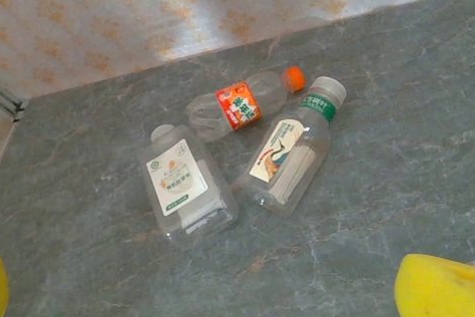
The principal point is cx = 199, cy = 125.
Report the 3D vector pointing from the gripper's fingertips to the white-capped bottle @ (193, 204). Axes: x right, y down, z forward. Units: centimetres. (-0.6, 5.2, 34.0)
